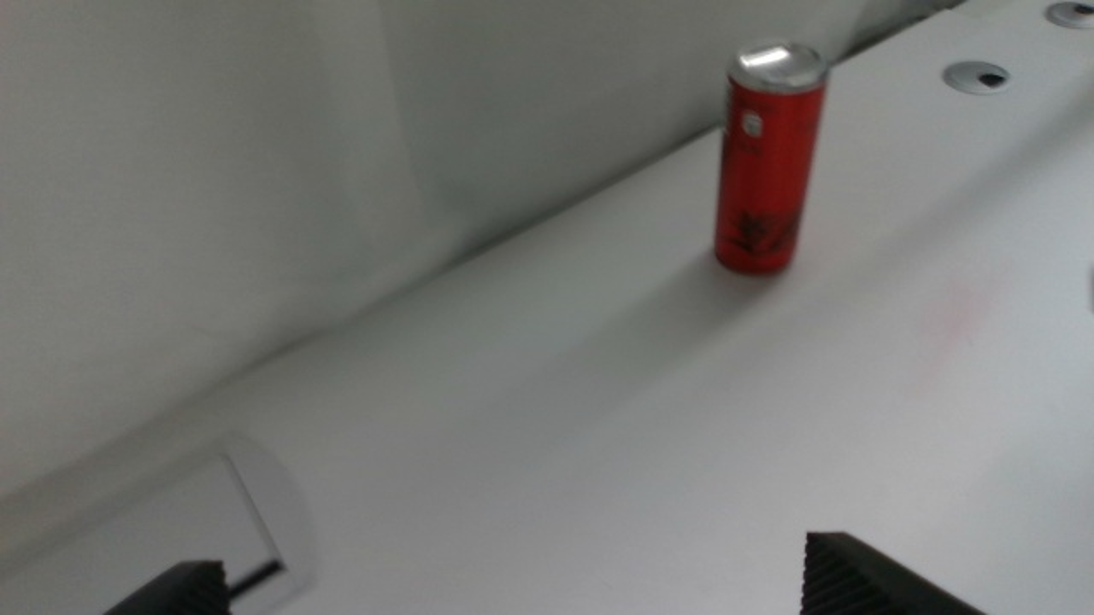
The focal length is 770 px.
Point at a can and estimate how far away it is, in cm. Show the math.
Pixel: (776, 70)
Edges: (747, 271), (783, 42)
Span in pixels = sqrt((783 - 747)^2 + (271 - 42)^2) = 232 px
Actual span: about 13.5 cm
Depth = focal length * actual span / span in pixels = 770 * 13.5 / 232 = 44.8 cm
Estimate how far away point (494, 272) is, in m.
0.514
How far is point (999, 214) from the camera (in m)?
0.510
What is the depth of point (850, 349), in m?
0.440
